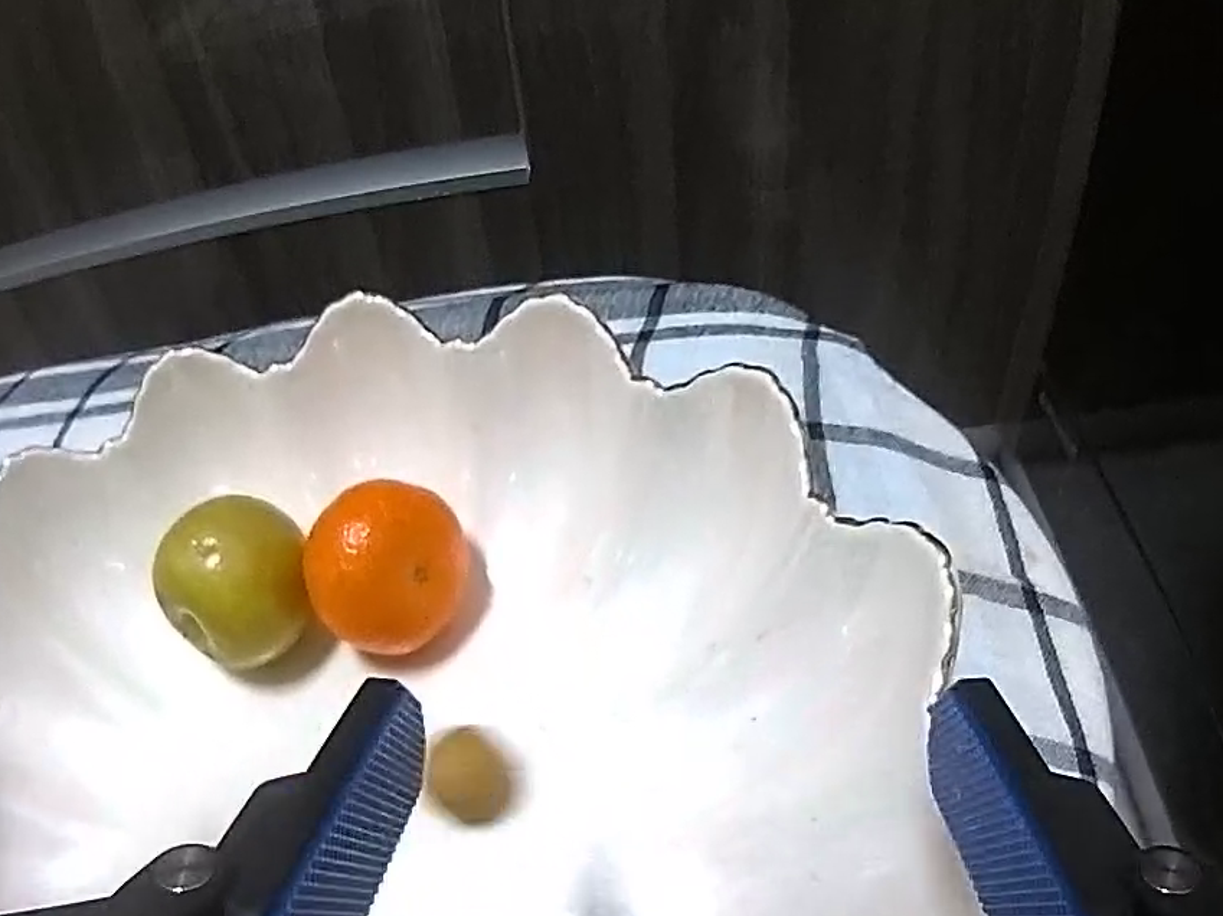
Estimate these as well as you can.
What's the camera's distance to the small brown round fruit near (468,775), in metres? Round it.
Roughly 0.20 metres
